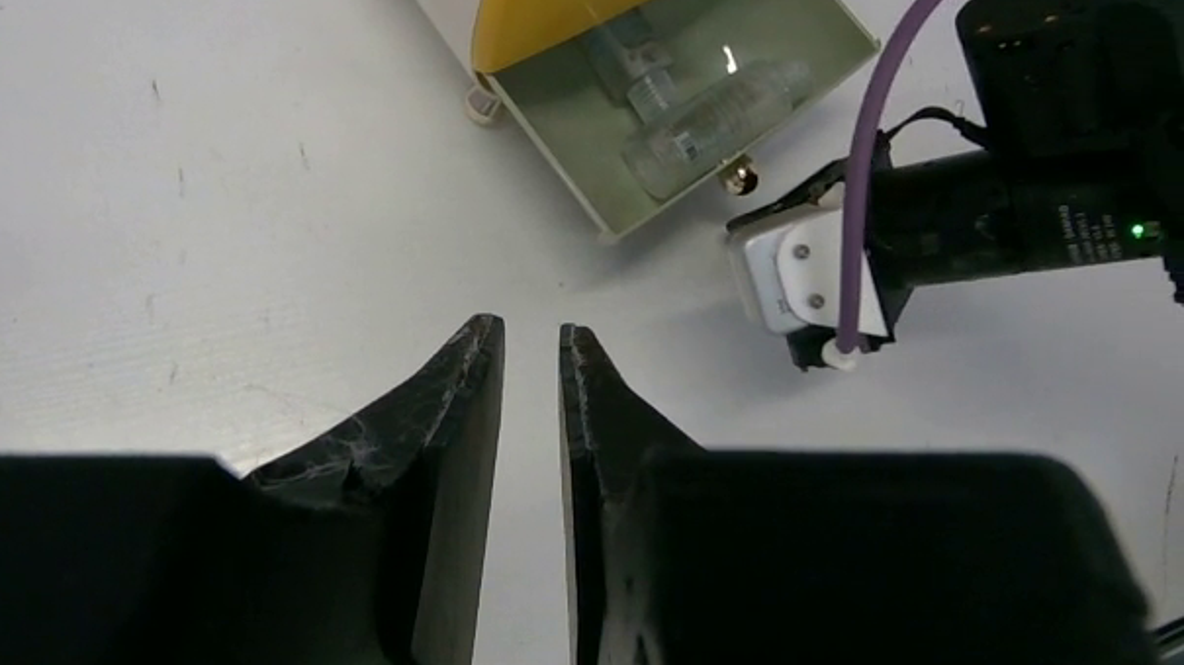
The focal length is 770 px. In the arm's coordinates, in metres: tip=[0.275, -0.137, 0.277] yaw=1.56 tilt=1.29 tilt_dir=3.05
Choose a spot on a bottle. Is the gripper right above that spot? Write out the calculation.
Bottle: pixel (678, 147)
Spot straight below the gripper: (406, 482)
Error right in the image ≈ 0.115 m
Error up in the image ≈ 0.158 m
Image right, in the arm's axes = (cos(yaw), sin(yaw)) = (cos(1.56), sin(1.56)) = (0.011, 1.000)
Image up, in the arm's axes = (-sin(yaw), cos(yaw)) = (-1.000, 0.011)
Move = error right * image right + error up * image up = 0.115 * (0.011, 1.000) + 0.158 * (-1.000, 0.011) = (-0.157, 0.117) m
Goal = tip + move = (0.275, -0.137) + (-0.157, 0.117) = (0.118, -0.020) m
Distance to move = sqrt((-0.157)^2 + 0.117^2) = 0.196 m
Lined up (within 0.02 m)? 0.196 >= 0.02, so no
